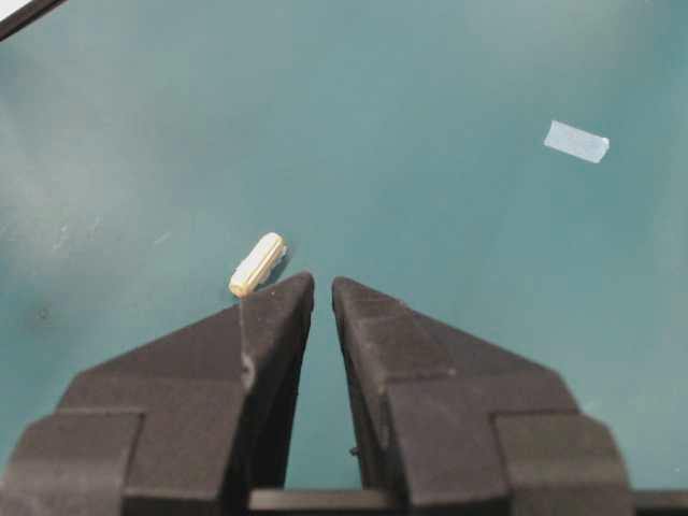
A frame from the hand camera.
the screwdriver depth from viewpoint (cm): No screwdriver in view
rod (x, y): (x=259, y=263)
